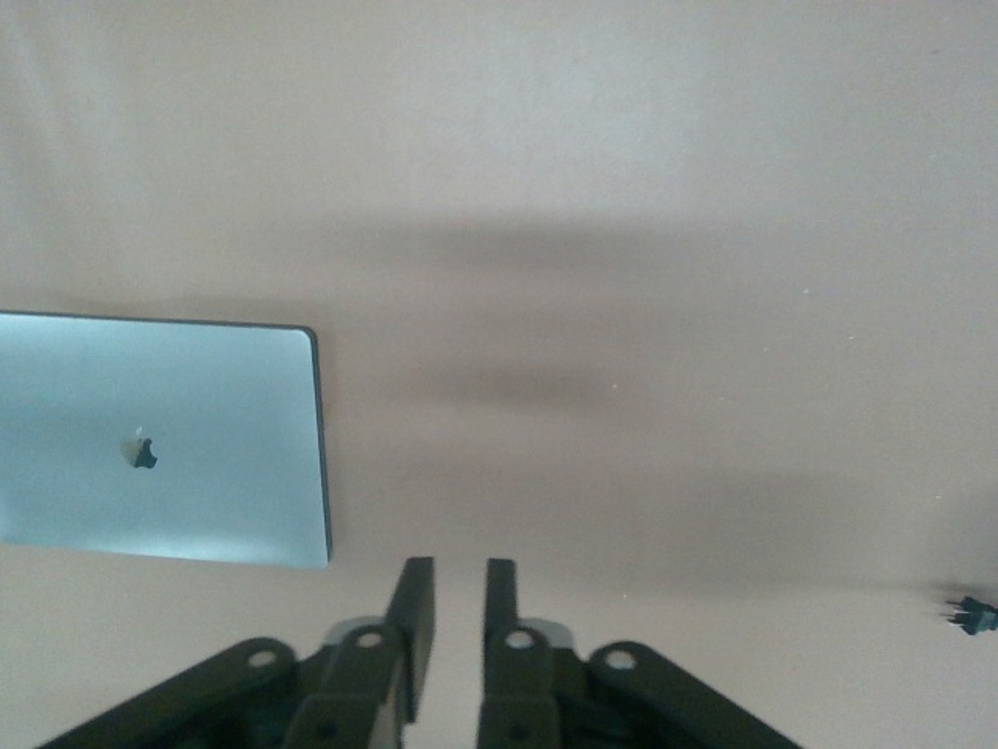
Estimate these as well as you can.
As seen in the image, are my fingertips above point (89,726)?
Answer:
yes
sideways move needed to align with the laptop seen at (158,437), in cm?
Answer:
26.4 centimeters to the left
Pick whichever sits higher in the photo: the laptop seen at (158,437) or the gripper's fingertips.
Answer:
the laptop seen at (158,437)
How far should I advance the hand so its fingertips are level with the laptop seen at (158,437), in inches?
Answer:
12.6 inches
